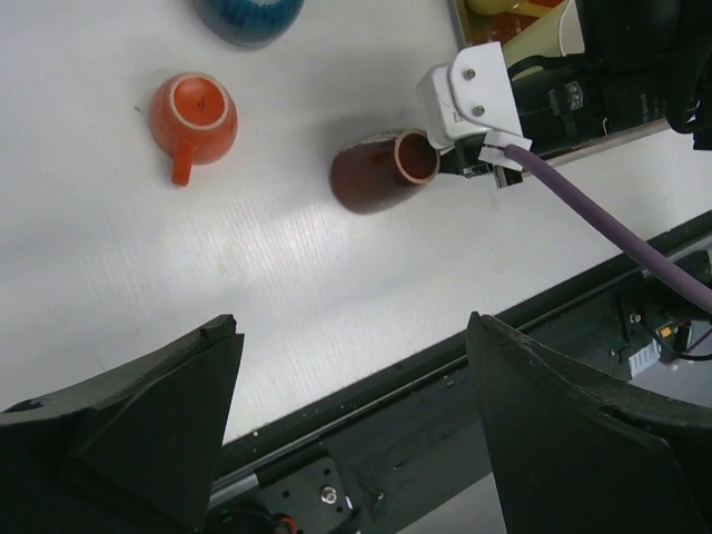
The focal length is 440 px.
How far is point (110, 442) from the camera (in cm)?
7.3
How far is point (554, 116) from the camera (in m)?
0.28
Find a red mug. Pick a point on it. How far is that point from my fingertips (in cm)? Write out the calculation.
Where the fingertips would meet: at (354, 324), depth ≈ 14.9 cm
Red mug: at (194, 111), depth ≈ 29.0 cm
Ahead = object depth − fingertip depth = 29.0 − 14.9 = 14.1 cm
Right of the fingertips ≈ -10.9 cm
Down from the fingertips ≈ -12.5 cm
Total distance = √(ahead² + right² + down²) = √(14.1² + (-10.9)² + (-12.5)²) = 21.8 cm
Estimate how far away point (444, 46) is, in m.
0.43
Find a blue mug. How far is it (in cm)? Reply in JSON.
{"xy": [248, 22], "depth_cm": 30.9}
